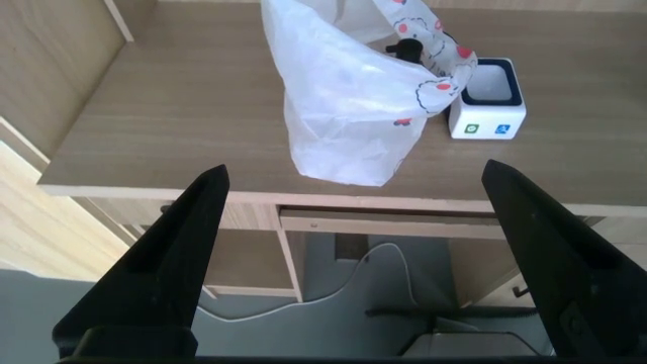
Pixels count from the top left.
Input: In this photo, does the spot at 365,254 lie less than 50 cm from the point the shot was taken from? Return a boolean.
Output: False
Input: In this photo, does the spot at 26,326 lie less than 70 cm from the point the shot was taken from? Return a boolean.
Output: False
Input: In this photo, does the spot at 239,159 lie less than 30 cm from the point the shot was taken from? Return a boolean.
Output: False
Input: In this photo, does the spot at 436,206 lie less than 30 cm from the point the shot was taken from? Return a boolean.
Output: False
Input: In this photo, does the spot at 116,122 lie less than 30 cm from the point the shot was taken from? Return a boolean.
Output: False
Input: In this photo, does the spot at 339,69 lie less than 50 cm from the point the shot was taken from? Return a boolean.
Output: True
